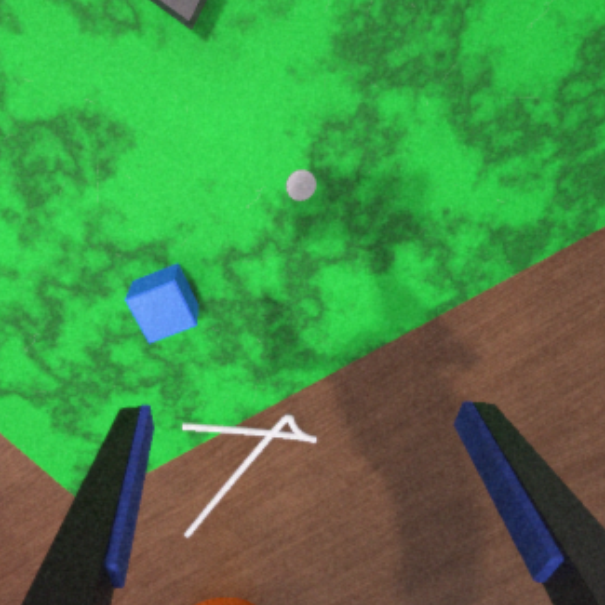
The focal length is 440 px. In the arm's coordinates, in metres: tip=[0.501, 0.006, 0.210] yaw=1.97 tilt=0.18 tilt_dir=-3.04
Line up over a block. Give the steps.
Block: pixel (162, 304)
Spot straight below the gripper: (245, 217)
Offset right in the image ≈ -0.054 m
Offset up in the image ≈ -0.045 m
Image right, in the arm's axes = (cos(yaw), sin(yaw)) = (cos(1.97), sin(1.97)) = (-0.389, 0.921)
Image up, in the arm's axes = (-sin(yaw), cos(yaw)) = (-0.921, -0.389)
Move = offset right · image right + offset up · image up = -0.054 · (-0.389, 0.921) + (-0.045) · (-0.921, -0.389) = (0.062, -0.032) m
Goal = tip + move = (0.501, 0.006) + (0.062, -0.032) = (0.563, -0.026) m
Distance to move = √(0.062² + (-0.032)²) = 0.070 m
Lined up to begin with (within 0.02 m)? 0.070 ≥ 0.02, so no
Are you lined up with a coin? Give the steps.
Coin: pixel (300, 185)
Spot straight below the gripper: (245, 217)
Offset right in the image ≈ 0.035 m
Offset up in the image ≈ 0.021 m
Image right, in the arm's axes = (cos(yaw), sin(yaw)) = (cos(1.97), sin(1.97)) = (-0.389, 0.921)
Image up, in the arm's axes = (-sin(yaw), cos(yaw)) = (-0.921, -0.389)
Move = offset right · image right + offset up · image up = 0.035 · (-0.389, 0.921) + 0.021 · (-0.921, -0.389) = (-0.033, 0.024) m
Goal = tip + move = (0.501, 0.006) + (-0.033, 0.024) = (0.468, 0.030) m
Distance to move = √((-0.033)² + 0.024²) = 0.041 m
Lined up (within 0.02 m)? 0.041 ≥ 0.02, so no
